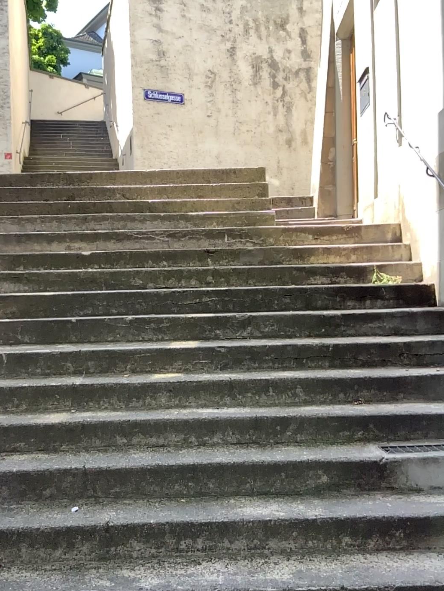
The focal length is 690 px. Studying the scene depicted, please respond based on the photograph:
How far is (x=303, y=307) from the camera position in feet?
14.9

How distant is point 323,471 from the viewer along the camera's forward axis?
3216 mm

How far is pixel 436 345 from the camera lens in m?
4.17

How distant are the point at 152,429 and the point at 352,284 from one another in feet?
6.36

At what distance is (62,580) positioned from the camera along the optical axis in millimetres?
2604

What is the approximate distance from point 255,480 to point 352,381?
0.98 m

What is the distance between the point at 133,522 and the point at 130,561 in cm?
20

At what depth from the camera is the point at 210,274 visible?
16.3 feet

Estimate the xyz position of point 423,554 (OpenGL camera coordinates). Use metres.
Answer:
(0.81, -1.05, -2.78)

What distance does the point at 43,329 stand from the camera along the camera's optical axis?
430 cm

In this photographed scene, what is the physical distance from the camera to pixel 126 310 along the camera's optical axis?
14.7ft

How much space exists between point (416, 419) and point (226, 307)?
1.47m

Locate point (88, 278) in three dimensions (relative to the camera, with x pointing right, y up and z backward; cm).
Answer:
(-96, 13, -493)

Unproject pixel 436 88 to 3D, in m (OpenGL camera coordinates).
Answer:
(1.37, 1.32, -4.53)

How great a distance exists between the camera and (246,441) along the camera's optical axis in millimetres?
3410

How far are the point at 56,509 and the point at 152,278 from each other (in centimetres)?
223

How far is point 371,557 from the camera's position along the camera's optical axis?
275 cm
